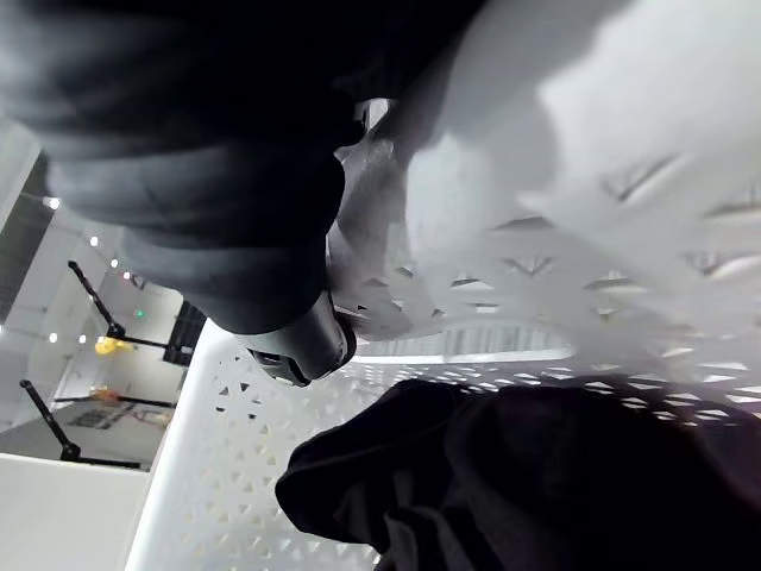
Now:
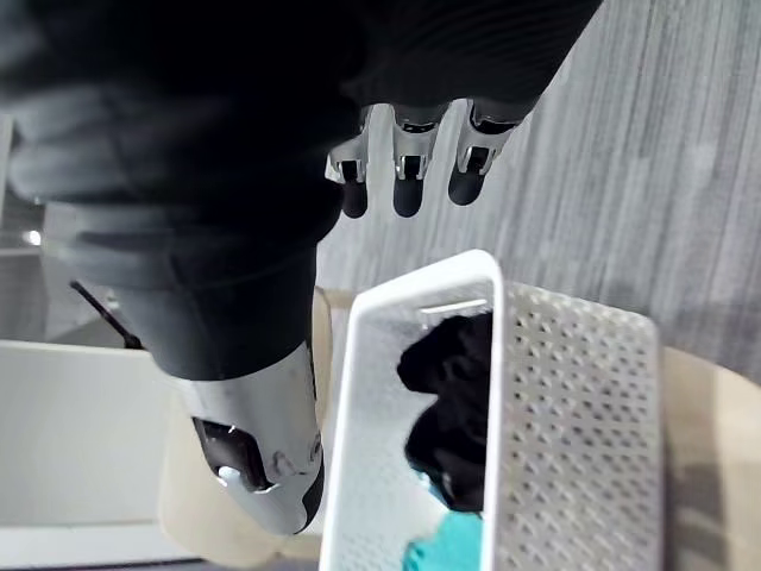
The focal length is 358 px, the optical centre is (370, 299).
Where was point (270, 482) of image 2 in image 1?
on the gripper
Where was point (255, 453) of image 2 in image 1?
on the gripper
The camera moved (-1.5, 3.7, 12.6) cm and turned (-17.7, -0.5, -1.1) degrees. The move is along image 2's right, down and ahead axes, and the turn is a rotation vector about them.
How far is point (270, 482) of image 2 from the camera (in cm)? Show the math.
Match in image 1: it moves with the camera, so can't triangulate
Depth by eye ~ 10.8 cm
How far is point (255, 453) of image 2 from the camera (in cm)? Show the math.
Match in image 1: it moves with the camera, so can't triangulate
Depth by eye ~ 9.8 cm
